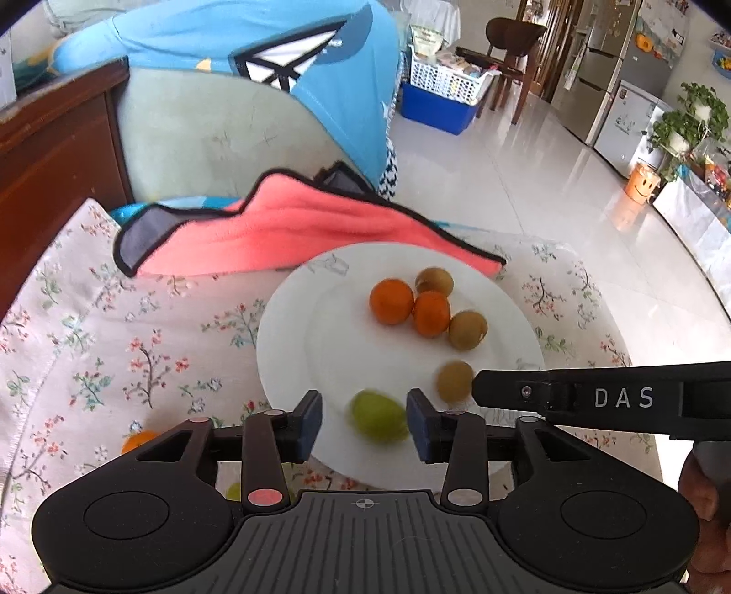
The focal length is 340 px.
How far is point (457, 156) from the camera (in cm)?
132.5
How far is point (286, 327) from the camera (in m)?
0.226
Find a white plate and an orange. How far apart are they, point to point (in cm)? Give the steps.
White plate: pixel (320, 339), depth ≈ 23.1 cm
Orange: pixel (392, 298), depth ≈ 23.5 cm
Offset across the image ≈ 5.6 cm
Depth offset = 23.5 − 23.1 = 0.4 cm
Total distance = √(offset across the image² + depth offset²) = √(5.6² + 0.4²) = 5.6 cm
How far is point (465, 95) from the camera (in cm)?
132.5
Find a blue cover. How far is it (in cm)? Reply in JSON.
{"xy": [331, 52], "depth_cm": 23.7}
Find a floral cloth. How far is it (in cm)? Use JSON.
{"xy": [105, 357], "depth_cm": 19.7}
